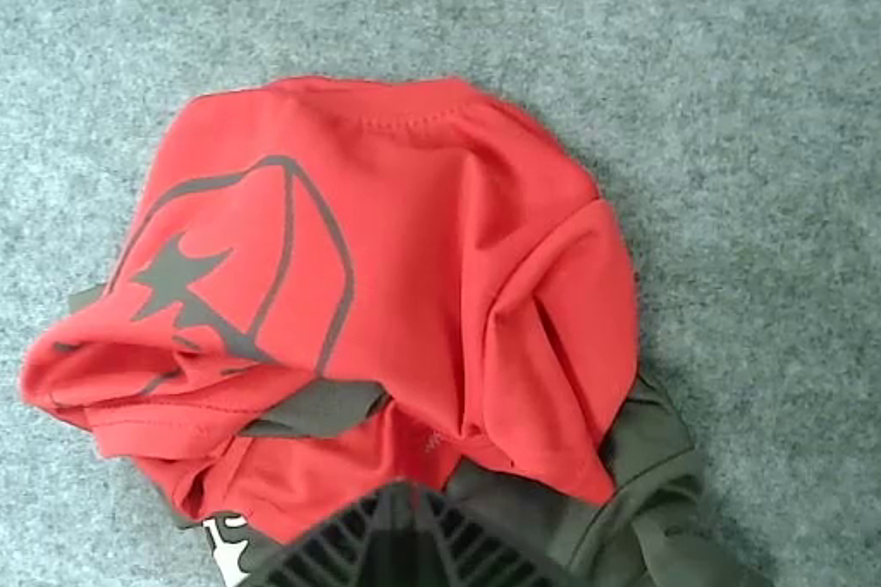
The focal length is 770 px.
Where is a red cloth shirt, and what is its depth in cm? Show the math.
Pixel: (405, 238)
Edges: (40, 339), (631, 268)
Size in pixels = √((631 − 40)² + (339 − 268)²) = 595 px
True size ≈ 18.1 cm
Depth = focal length × true size / size in pixels = 770 × 18.1 / 595 = 23.4 cm
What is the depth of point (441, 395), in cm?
22.6
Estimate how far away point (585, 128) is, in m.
0.29
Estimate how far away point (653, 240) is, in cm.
28.7
